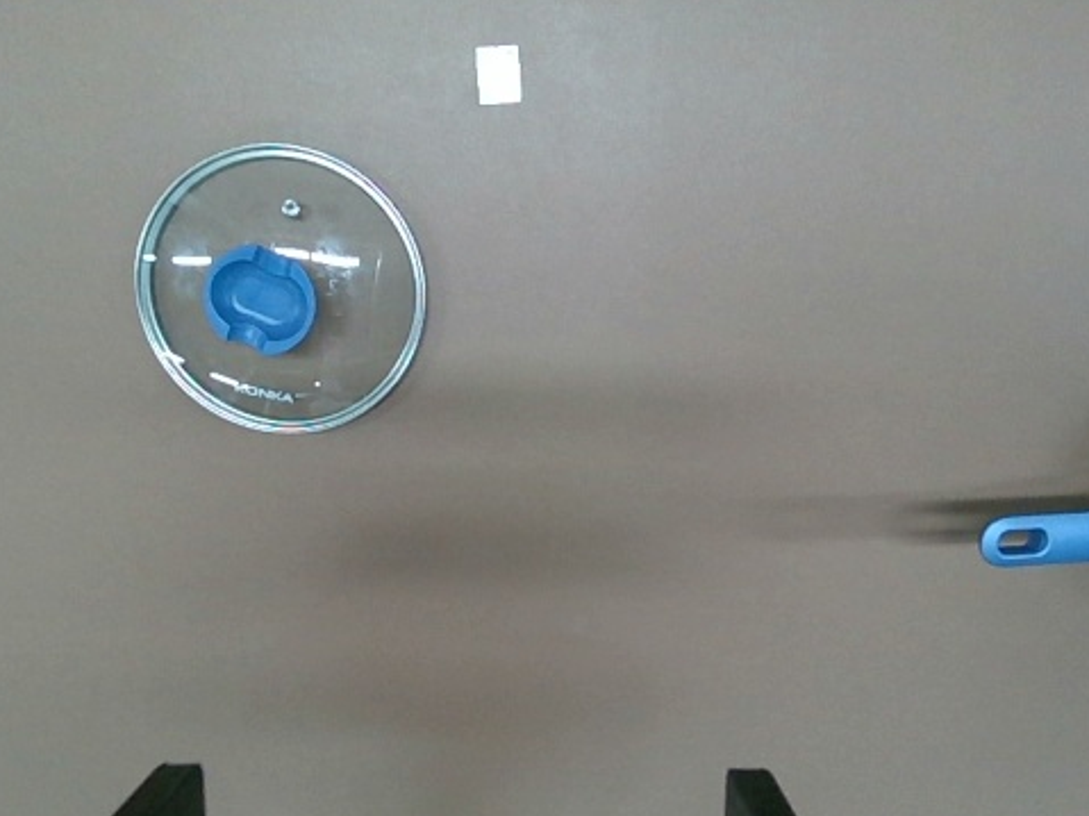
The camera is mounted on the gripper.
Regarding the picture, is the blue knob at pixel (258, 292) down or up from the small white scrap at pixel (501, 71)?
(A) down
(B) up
A

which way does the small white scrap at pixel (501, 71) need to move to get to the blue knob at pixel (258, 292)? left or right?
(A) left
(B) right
A

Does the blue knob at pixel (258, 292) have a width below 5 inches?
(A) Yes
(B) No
A

